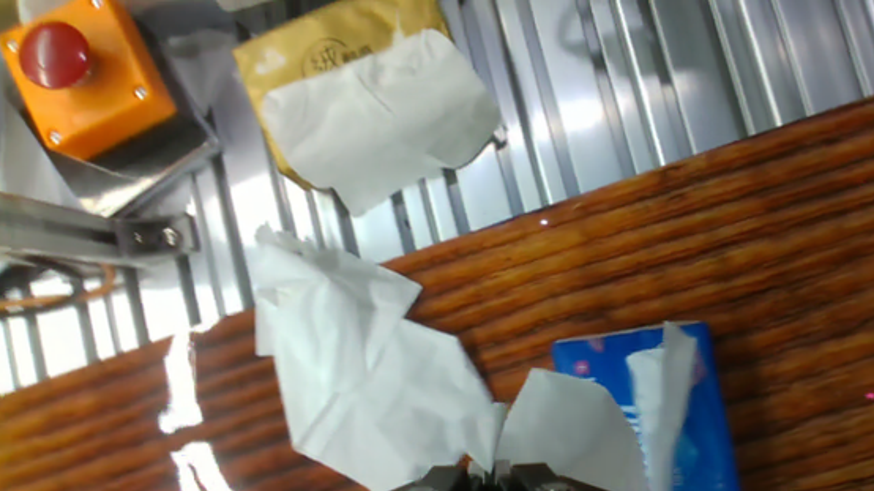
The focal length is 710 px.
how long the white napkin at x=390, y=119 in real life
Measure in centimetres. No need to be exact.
My estimate is 13 centimetres.
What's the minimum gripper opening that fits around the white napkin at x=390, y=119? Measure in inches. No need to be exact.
Best guess: 3 inches.
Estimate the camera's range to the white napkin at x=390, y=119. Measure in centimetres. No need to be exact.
44 centimetres or so.
